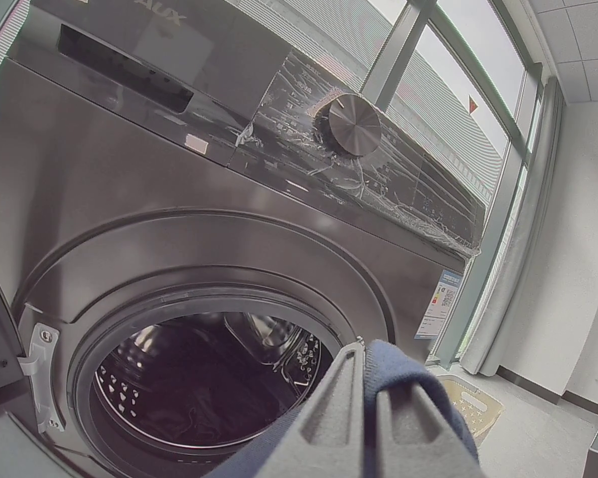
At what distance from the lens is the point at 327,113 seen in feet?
0.694

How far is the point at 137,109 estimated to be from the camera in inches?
6.61

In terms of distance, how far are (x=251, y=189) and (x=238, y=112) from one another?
0.061 meters

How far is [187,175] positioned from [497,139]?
7.044 feet

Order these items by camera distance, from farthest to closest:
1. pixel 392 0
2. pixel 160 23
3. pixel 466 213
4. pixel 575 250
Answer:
1. pixel 575 250
2. pixel 392 0
3. pixel 466 213
4. pixel 160 23

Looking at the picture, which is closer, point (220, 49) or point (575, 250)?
point (220, 49)

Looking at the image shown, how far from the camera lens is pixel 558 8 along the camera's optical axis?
0.776 m

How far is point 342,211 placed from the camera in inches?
9.69

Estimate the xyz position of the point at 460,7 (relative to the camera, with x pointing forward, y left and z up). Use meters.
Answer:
(1.022, -0.930, 1.455)

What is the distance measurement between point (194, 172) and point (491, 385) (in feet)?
7.752

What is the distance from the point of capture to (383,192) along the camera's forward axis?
0.253 meters

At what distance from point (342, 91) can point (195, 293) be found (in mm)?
219

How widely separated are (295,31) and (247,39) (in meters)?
0.995

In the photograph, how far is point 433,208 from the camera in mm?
290

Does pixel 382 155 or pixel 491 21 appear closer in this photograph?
pixel 382 155

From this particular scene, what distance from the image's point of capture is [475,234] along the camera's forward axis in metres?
0.336

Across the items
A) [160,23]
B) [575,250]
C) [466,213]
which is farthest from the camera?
[575,250]

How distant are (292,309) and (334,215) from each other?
100 mm

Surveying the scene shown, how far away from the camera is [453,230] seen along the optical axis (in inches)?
12.29

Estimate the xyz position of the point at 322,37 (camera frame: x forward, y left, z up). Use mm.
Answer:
(934, -58, 864)

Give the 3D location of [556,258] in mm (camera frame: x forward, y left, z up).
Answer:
(1477, -2061, -237)

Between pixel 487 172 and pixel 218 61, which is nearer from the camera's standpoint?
pixel 218 61

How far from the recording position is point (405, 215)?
0.273 meters
